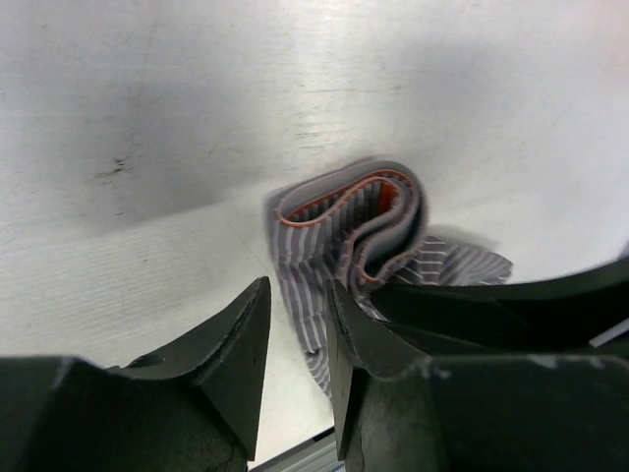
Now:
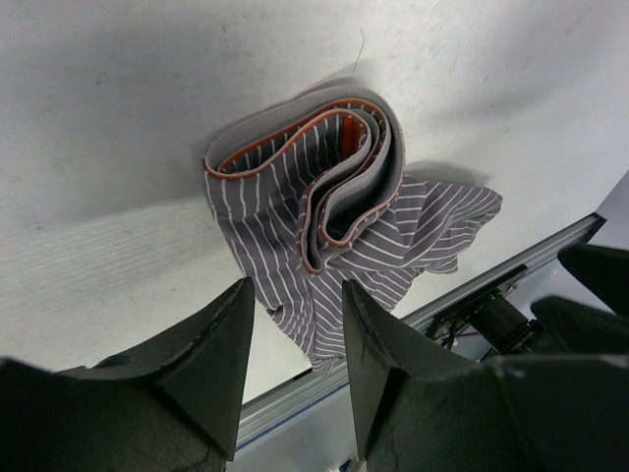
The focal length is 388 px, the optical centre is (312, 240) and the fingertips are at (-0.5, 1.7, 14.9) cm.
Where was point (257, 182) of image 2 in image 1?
[316, 230]
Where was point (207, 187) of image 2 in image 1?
[276, 233]
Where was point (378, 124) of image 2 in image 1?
[409, 190]
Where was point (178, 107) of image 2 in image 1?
[261, 171]
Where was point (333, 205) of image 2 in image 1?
[370, 250]
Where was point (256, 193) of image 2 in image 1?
[313, 240]
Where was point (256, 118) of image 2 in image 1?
[315, 182]
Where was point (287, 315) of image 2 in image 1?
[323, 359]
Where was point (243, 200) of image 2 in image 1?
[302, 245]
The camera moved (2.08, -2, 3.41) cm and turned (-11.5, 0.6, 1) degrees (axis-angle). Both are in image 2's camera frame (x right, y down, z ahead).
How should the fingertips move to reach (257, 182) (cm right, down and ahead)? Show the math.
Match in image 1: (316, 230)
Lens distortion: small
Corrected for the turn = (316, 230) rotated by (11.5, -0.6, -1) degrees = (311, 151)
Shift in x = 311 - 257 = 54 px
Pixels from centre = 311 - 312 = -1 px
Depth = (focal length × move right - pixels from centre × move ahead) / shift = (388 × 2.08 - (-1) × 3.41) / 54 = (807.04 - (-3.41)) / 54 = 810.45 / 54 = 15.0 cm
Right of the camera = (x - centre x) × depth / focal length = (257 - 312) × 15.0 / 388 = -2.1 cm
Down from the camera = (y - centre y) × depth / focal length = (182 - 240) × 15.0 / 388 = -2.2 cm
From the fingertips = (right, down, depth) - fingertips = (-2.1, -2.2, 15.0) - (-0.5, 1.7, 14.9) = (-1.6, -3.9, 0.1) cm
Would the fingertips close on that exact spot? no
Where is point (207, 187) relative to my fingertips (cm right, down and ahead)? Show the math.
Match in image 1: (276, 233)
Lens distortion: small
Corrected for the turn = (276, 233) rotated by (11.5, -0.6, -1) degrees = (270, 154)
Shift in x = 270 - 207 = 63 px
Pixels from centre = 270 - 312 = -42 px
Depth = (focal length × move right - pixels from centre × move ahead) / shift = (388 × 2.08 - (-42) × 3.41) / 63 = (807.04 - (-143.22)) / 63 = 950.26 / 63 = 15.1 cm
Right of the camera = (x - centre x) × depth / focal length = (207 - 312) × 15.1 / 388 = -4.1 cm
Down from the camera = (y - centre y) × depth / focal length = (187 - 240) × 15.1 / 388 = -2.1 cm
From the fingertips = (right, down, depth) - fingertips = (-4.1, -2.1, 15.1) - (-0.5, 1.7, 14.9) = (-3.6, -3.8, 0.2) cm
Would the fingertips close on that exact spot? no
